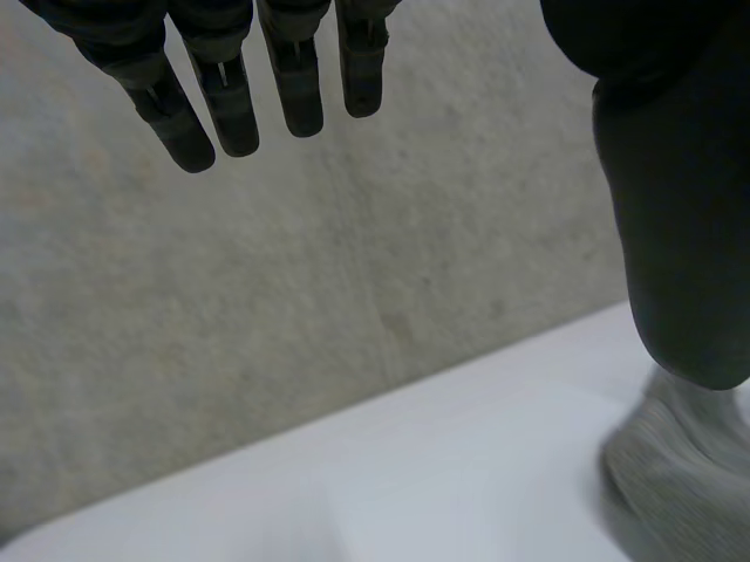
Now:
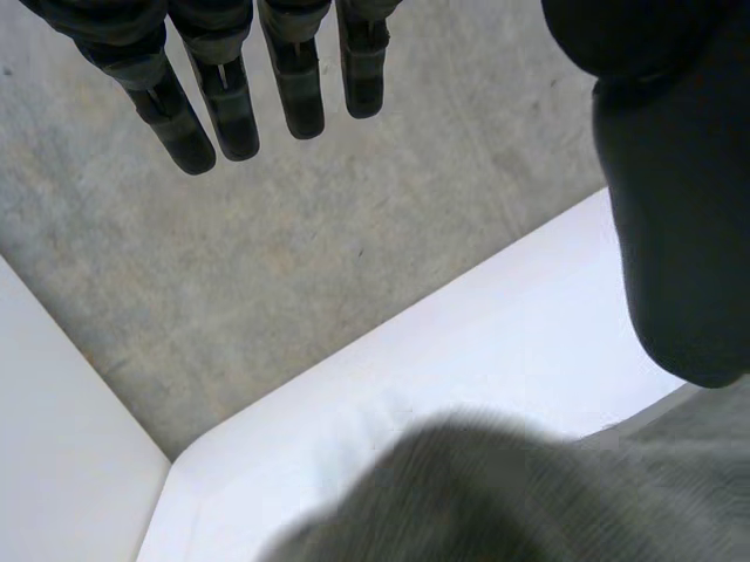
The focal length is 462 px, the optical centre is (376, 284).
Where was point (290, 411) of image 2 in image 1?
[130, 522]
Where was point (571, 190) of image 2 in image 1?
[446, 356]
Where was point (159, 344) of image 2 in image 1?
[23, 428]
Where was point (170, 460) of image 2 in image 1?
out of view
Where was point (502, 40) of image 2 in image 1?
[407, 224]
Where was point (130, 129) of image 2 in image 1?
[57, 229]
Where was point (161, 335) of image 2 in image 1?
[27, 419]
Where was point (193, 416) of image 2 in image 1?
[36, 505]
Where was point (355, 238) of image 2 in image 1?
[243, 362]
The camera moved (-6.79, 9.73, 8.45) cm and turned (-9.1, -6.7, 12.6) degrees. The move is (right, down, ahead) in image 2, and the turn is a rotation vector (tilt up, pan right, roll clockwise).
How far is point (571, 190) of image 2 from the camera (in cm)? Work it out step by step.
Same point in image 1: (446, 356)
Lens distortion: small
Corrected for the turn = (446, 356) rotated by (9.1, 6.7, -12.6) degrees = (508, 260)
Parallax in y = 260 - 190 = 70 px
Pixels from centre = 260 - 284 = -24 px
Depth = (focal length * move down - pixels from centre * move ahead) / parallax = (462 * 9.73 - (-24) * 8.45) / 70 = (4495.26 - (-202.8)) / 70 = 4698.06 / 70 = 67.1 cm
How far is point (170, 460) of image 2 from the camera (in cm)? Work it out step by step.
Same point in image 1: out of view, so can't triangulate
Estimated depth ≈ 61.1 cm
